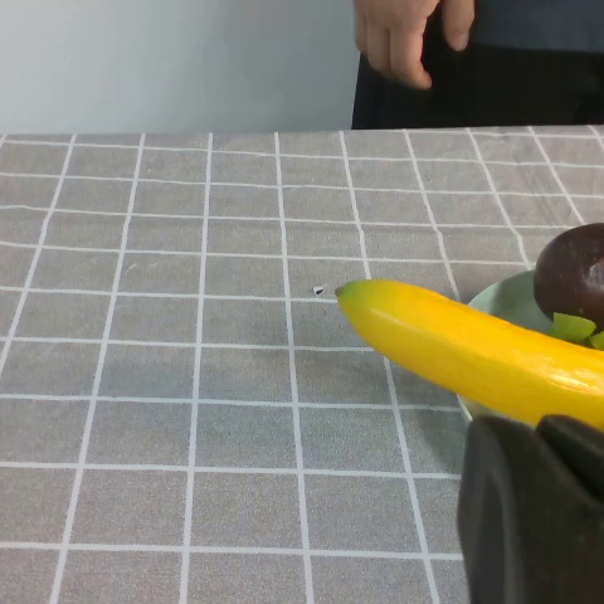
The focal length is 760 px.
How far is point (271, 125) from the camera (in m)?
0.80
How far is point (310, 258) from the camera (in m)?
0.45
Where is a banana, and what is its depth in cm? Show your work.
Pixel: (467, 359)
Edge pixels: (477, 402), (502, 320)
Span in the image = √((502 − 477)² + (402 − 320)²) = 86 px
Real span ≈ 3.8 cm
Distance from the camera = focal length × real span ÷ span in the image = 760 × 3.8 ÷ 86 = 33.6 cm
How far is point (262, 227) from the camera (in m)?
0.48
